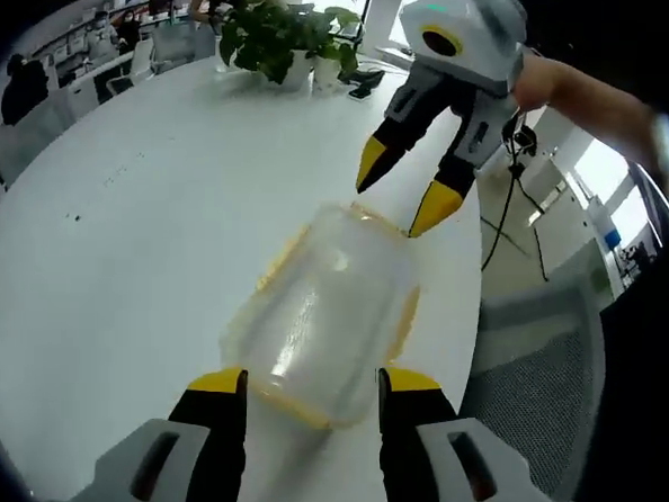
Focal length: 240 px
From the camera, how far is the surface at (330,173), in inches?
It's about 13.8 in away.
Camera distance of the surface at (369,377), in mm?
It's about 205 mm away.
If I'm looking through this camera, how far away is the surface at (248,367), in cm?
Roughly 18.5 cm.
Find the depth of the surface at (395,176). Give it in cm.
Approximately 39.1 cm.
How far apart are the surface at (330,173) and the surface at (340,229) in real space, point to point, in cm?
About 10.7 cm.
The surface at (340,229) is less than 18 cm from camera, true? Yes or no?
No.
